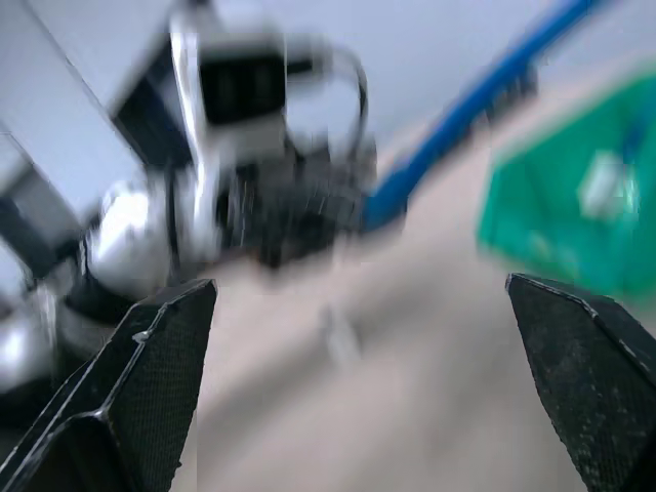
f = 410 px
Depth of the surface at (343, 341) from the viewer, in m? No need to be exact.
0.29 metres

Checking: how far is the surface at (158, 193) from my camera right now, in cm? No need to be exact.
26 centimetres

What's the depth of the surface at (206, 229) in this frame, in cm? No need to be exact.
20 centimetres

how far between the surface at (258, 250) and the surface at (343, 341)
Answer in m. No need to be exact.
0.13 metres

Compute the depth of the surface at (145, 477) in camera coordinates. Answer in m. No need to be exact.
0.06 metres

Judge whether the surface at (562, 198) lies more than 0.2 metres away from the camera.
yes

